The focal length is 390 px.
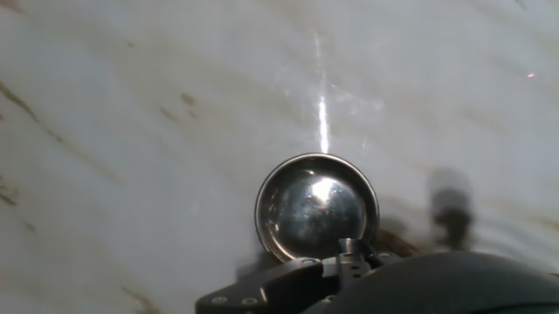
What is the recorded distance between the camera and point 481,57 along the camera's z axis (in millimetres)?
262

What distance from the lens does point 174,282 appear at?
0.26 m

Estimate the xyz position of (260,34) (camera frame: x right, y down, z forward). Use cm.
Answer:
(-1.7, -8.5, 27.0)

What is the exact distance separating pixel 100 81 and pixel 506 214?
284 mm

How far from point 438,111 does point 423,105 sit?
0.01 metres

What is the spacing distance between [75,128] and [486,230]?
0.28m

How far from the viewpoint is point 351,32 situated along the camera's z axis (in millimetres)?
267

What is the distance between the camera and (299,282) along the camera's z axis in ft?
0.42

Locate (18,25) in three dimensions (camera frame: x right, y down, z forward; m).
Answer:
(-0.187, -0.094, 0.277)

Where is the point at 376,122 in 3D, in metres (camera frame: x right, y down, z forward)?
(0.061, -0.024, 0.263)

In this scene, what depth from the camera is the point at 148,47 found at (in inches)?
10.73

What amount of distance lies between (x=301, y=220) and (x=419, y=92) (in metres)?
0.12

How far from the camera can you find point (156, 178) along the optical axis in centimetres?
26.8

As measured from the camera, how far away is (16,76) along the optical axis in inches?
10.85

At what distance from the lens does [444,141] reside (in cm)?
26.1

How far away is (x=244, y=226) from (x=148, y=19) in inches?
6.15

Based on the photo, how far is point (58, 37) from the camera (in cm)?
27.6

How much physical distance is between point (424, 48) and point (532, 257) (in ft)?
0.50
